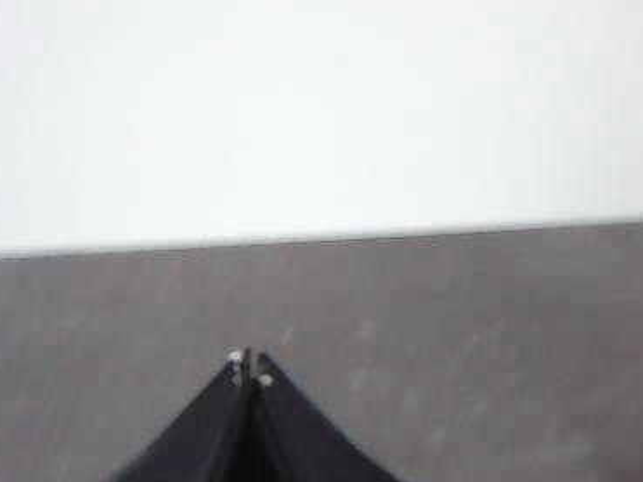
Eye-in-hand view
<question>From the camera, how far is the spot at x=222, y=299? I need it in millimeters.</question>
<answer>About 680 mm</answer>
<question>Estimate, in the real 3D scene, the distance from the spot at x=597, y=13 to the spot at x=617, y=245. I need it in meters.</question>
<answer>About 0.214 m</answer>
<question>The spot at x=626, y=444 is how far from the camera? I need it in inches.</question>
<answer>About 19.7 in</answer>
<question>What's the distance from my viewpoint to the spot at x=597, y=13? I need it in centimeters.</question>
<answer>About 73.0 cm</answer>
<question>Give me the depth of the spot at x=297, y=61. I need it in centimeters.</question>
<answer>About 72.0 cm</answer>
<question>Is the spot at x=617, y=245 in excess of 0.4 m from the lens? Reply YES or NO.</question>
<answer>YES</answer>
